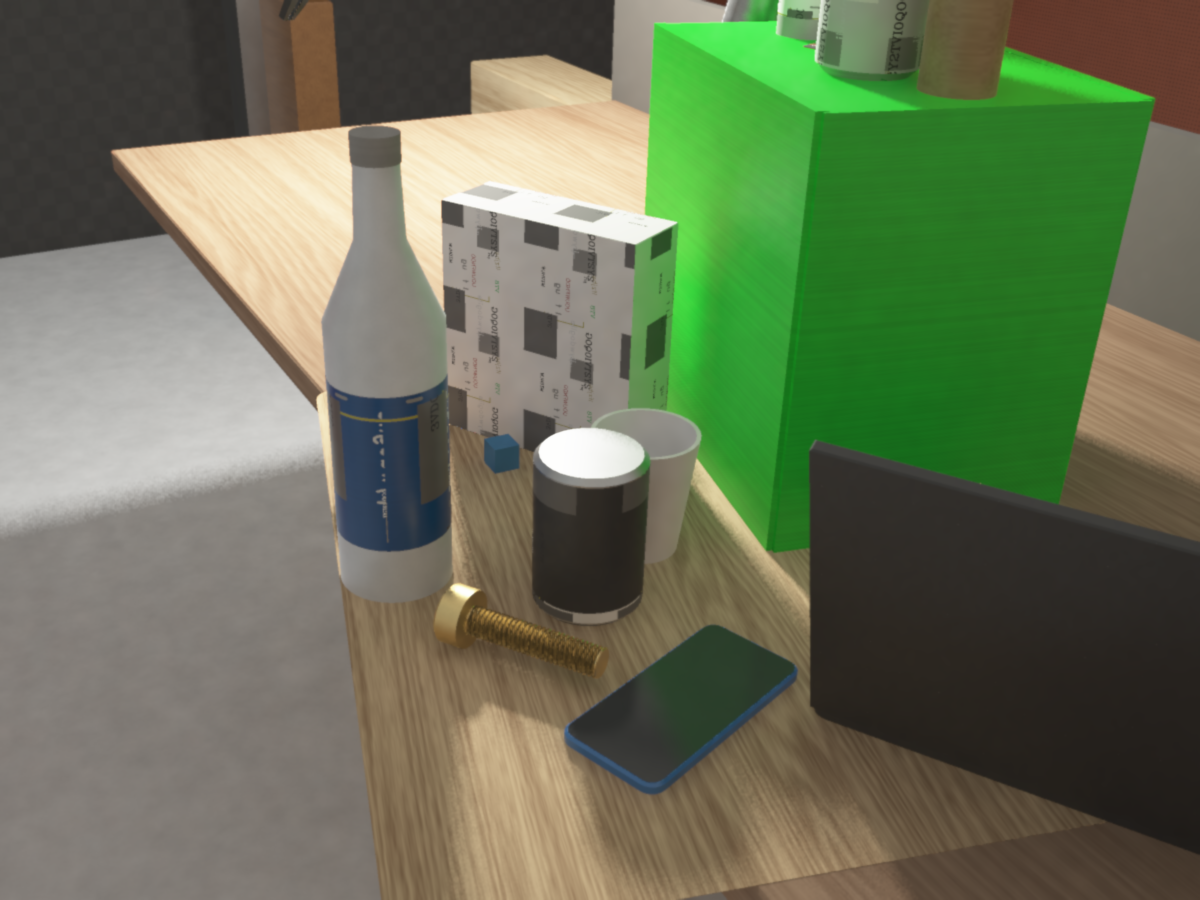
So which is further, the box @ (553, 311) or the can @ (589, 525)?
The box.
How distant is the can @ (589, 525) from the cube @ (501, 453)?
8.8 inches.
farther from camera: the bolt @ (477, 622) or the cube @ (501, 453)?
The cube.
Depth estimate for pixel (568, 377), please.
38.1 inches.
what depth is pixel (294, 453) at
105.8 inches.
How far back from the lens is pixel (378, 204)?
28.6 inches.
